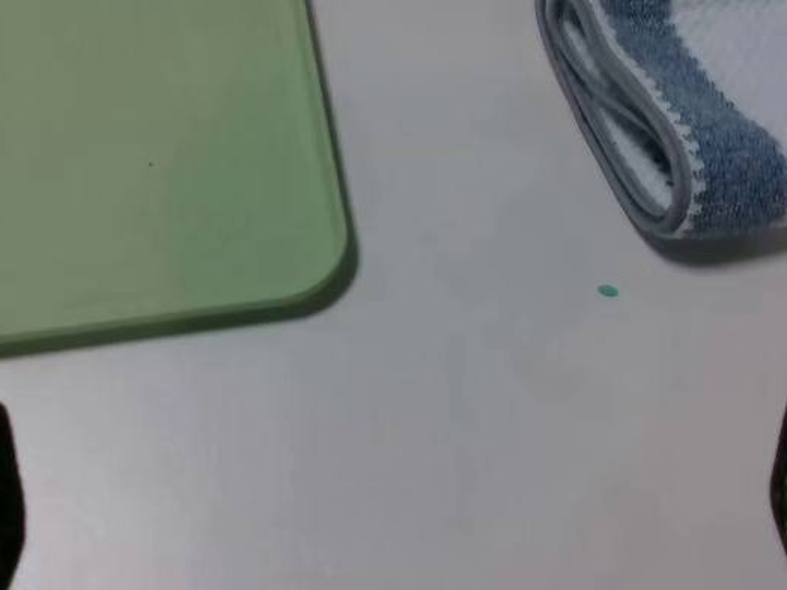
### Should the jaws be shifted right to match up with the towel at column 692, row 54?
yes

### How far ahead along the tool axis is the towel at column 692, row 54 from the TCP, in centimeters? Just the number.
33.5

